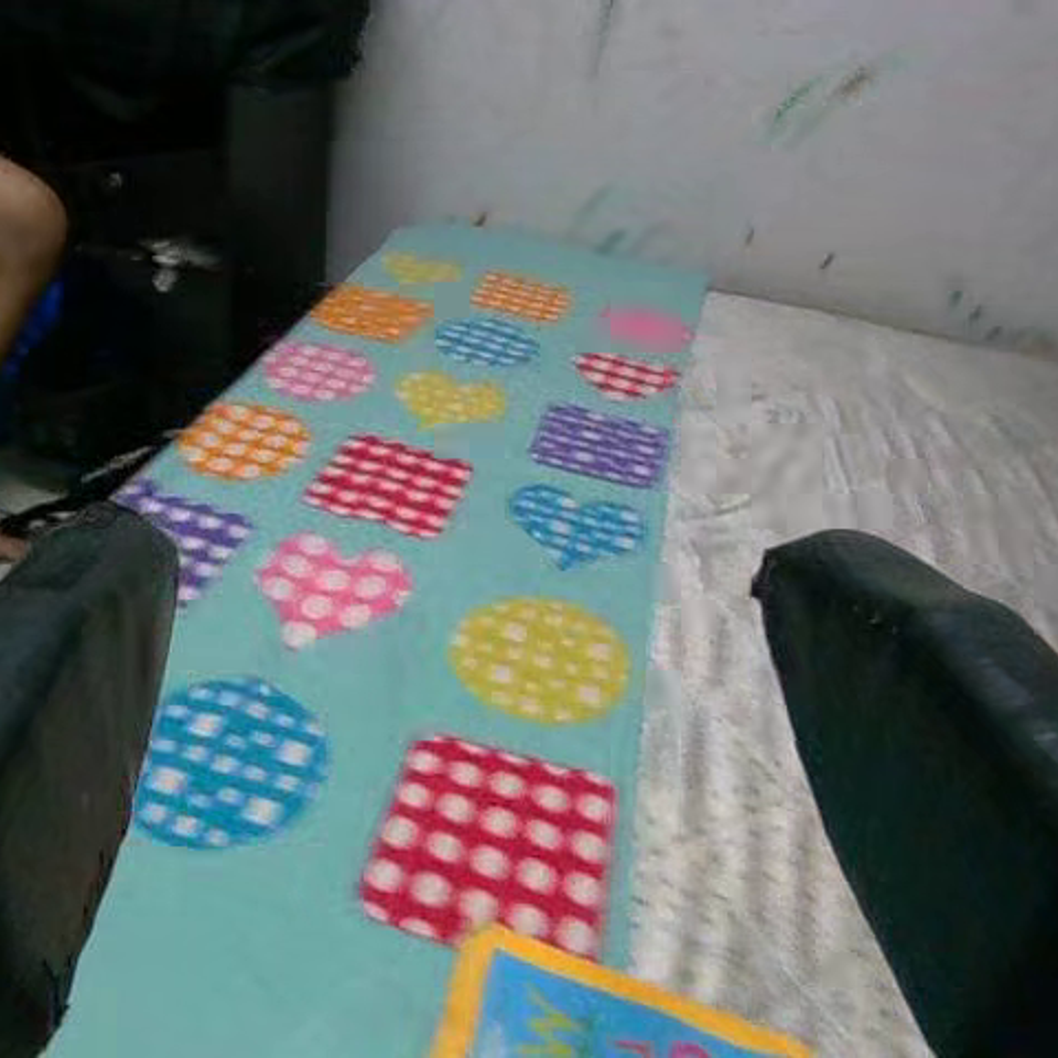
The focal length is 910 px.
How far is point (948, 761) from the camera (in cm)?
7.0
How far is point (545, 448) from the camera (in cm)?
91.5
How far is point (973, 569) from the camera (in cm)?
81.2
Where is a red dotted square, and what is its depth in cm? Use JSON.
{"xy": [494, 836], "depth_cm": 53.4}
